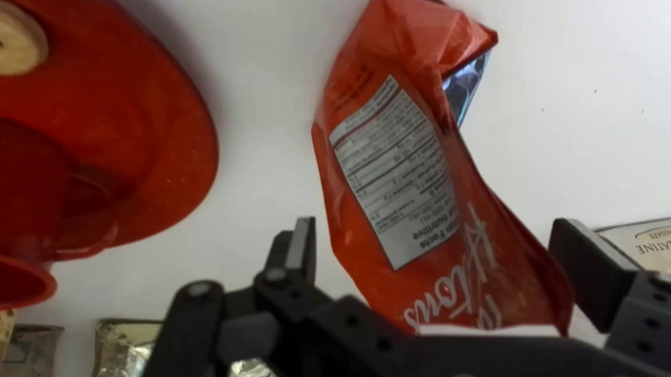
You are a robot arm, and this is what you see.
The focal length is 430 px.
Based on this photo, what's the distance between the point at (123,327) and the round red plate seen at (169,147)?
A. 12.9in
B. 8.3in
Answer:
A
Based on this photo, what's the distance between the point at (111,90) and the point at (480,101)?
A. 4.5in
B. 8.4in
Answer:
B
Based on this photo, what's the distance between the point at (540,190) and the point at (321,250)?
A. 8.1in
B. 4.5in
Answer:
A
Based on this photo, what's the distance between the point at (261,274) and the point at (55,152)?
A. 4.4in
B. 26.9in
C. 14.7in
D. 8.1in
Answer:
D
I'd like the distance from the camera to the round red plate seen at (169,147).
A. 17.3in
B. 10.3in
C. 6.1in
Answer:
B
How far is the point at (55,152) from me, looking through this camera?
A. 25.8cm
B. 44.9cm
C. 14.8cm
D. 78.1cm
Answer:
A
